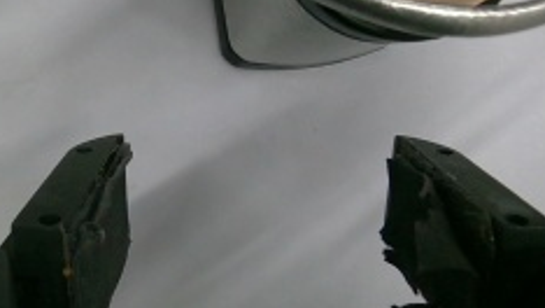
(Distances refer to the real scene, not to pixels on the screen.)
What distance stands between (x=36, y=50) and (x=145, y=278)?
0.213 feet

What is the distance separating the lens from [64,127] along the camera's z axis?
0.405 ft

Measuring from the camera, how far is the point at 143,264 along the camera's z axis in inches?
5.04

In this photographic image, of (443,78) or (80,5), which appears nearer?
(80,5)

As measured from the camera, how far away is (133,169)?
128mm

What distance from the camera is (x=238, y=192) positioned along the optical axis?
136 mm

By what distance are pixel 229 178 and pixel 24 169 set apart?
0.053 metres

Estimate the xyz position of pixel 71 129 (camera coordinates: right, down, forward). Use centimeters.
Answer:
(-5.1, -0.6, 12.4)

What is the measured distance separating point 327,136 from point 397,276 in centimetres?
4.5

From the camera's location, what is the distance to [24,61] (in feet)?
0.397

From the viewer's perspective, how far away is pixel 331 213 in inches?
5.66

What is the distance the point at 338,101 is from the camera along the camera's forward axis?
0.479 ft

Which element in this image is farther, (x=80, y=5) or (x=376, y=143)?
(x=376, y=143)

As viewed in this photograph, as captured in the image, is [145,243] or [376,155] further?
[376,155]

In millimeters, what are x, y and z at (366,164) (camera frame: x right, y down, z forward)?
(26, 3, 148)

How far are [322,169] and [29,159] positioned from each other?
0.256 ft

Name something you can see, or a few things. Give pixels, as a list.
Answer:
- silver ankle strap (420, 17)

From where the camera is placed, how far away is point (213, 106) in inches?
5.32
